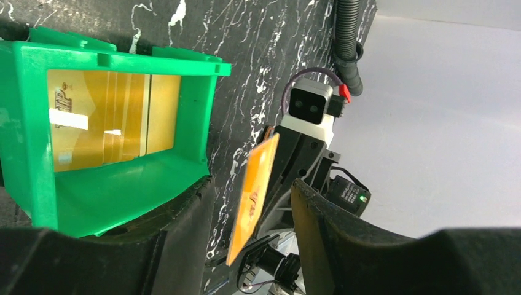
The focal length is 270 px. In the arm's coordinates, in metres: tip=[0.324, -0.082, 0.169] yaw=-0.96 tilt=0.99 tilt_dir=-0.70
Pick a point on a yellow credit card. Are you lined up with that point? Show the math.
Yellow credit card: pixel (261, 158)
Spot straight below the gripper: (107, 111)
Error right in the picture ~ 0.016 m
Error up in the picture ~ 0.005 m, ignoring height (the point only appears below the landing spot because of the viewpoint)
Picture right, in the arm's axes = (cos(yaw), sin(yaw)) = (cos(-0.96), sin(-0.96)) = (0.574, -0.819)
Picture up, in the arm's axes = (-sin(yaw), cos(yaw)) = (0.819, 0.574)
Move = error right * picture right + error up * picture up = 0.016 * (0.574, -0.819) + 0.005 * (0.819, 0.574) = (0.013, -0.010) m
Target = tip + move = (0.324, -0.082) + (0.013, -0.010) = (0.337, -0.092) m
Distance to move = sqrt(0.013**2 + (-0.010)**2) = 0.016 m
Lined up (within 0.02 m)? 0.016 < 0.02, so yes
